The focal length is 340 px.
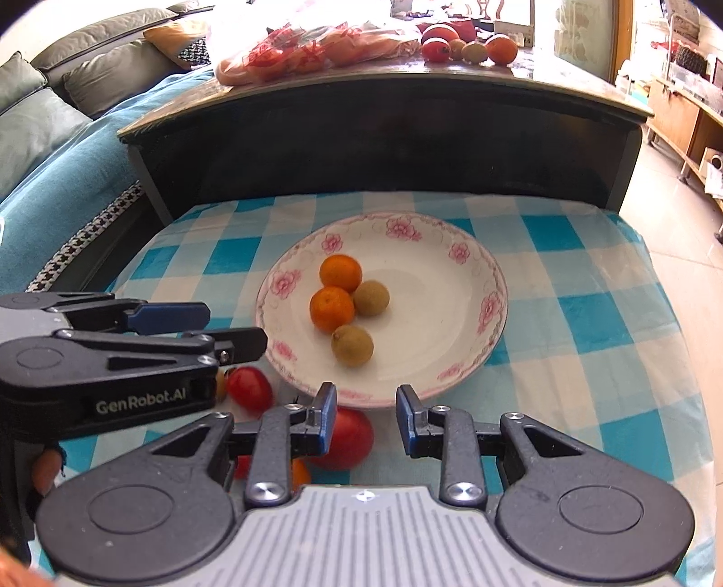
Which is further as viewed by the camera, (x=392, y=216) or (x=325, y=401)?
(x=392, y=216)

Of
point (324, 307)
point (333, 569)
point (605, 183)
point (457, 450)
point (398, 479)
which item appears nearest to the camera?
point (333, 569)

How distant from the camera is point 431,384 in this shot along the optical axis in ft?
0.654

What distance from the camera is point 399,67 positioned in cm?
25.6

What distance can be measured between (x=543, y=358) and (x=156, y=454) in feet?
0.772

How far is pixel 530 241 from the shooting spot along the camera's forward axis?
29.2 cm

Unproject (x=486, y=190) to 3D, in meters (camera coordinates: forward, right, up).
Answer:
(0.338, 0.137, 0.138)

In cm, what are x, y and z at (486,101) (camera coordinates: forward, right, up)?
(25.3, 11.5, 20.0)

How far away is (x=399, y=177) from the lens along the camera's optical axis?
1.142 ft

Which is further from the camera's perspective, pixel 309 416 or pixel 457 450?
pixel 309 416

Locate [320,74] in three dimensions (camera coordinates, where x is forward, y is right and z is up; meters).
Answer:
(0.267, -0.042, 0.236)

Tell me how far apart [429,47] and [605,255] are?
272 mm

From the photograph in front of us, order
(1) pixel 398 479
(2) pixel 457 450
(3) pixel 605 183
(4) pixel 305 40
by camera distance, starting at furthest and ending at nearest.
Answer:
1. (3) pixel 605 183
2. (4) pixel 305 40
3. (1) pixel 398 479
4. (2) pixel 457 450

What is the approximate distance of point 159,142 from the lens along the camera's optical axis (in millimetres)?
343

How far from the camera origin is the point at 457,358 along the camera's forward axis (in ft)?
0.697

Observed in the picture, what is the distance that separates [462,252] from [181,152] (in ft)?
1.207

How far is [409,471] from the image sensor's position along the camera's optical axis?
0.188 meters

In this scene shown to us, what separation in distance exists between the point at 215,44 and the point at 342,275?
1.043ft

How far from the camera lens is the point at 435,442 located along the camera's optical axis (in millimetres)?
94

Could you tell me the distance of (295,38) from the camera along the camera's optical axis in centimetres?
25.3

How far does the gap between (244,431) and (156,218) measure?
0.548 meters

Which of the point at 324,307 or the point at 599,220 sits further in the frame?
the point at 599,220

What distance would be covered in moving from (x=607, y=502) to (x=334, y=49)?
1.276ft
